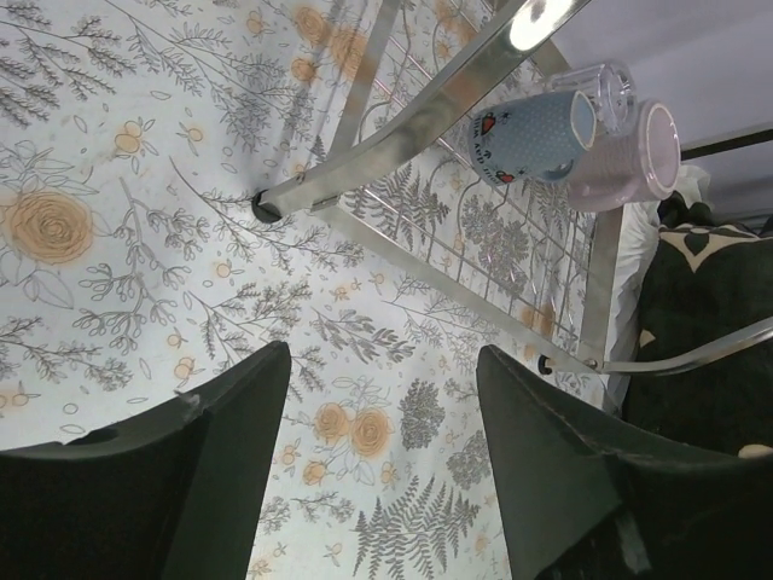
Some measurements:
Q: Give me the signed offset of the grey-blue cup from the camera along each of the axes x right, y down, z forward, in inches.
A: (4.4, -4.9, 14.4)
